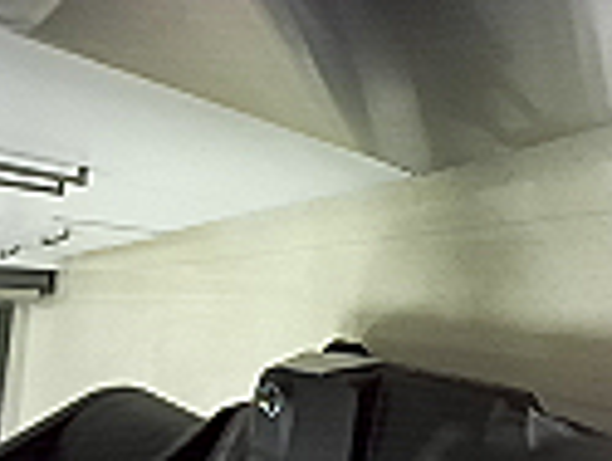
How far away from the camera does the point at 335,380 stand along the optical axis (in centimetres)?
67.9

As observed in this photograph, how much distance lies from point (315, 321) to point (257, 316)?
0.768 ft

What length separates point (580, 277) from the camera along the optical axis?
69.1 cm

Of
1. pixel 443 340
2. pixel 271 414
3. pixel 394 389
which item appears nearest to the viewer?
pixel 394 389

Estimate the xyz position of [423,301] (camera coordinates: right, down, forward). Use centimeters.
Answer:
(23.6, 14.3, 87.5)

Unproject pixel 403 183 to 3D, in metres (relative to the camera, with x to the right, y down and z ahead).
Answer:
(0.212, -0.101, 0.944)

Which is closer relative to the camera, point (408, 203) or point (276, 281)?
point (408, 203)

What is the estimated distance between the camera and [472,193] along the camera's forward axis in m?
0.831

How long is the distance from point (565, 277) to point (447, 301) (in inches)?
8.34

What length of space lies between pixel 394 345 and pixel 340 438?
0.304 metres

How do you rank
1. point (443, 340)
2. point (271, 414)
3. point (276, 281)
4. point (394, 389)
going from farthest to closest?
point (276, 281) > point (443, 340) > point (271, 414) > point (394, 389)

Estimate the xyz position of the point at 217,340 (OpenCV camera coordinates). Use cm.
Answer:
(-26.8, 33.9, 137.6)

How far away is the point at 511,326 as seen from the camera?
2.466ft

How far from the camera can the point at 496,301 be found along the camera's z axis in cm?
77.4

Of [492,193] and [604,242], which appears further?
[492,193]

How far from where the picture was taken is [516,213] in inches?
30.30

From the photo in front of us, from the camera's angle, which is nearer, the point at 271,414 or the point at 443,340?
the point at 271,414

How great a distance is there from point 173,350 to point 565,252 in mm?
1281

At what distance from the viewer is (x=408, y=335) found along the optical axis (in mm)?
889

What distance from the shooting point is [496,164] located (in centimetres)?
80.5

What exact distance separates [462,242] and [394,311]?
8.15 inches

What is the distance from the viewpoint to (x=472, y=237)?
820mm

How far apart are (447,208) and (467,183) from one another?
6.0 cm
